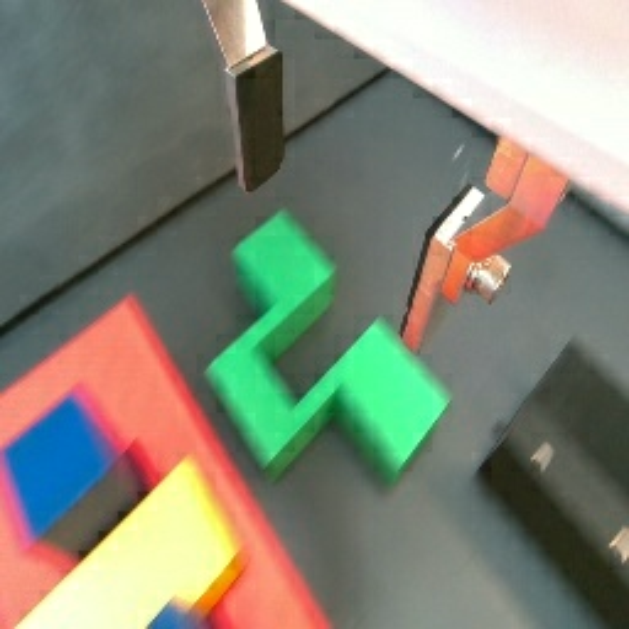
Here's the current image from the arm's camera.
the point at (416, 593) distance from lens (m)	0.213
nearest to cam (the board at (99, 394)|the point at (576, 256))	board at (99, 394)
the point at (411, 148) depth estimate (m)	0.382
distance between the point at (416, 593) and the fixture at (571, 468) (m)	0.117
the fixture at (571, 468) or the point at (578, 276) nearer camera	fixture at (571, 468)
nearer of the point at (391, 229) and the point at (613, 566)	point at (613, 566)
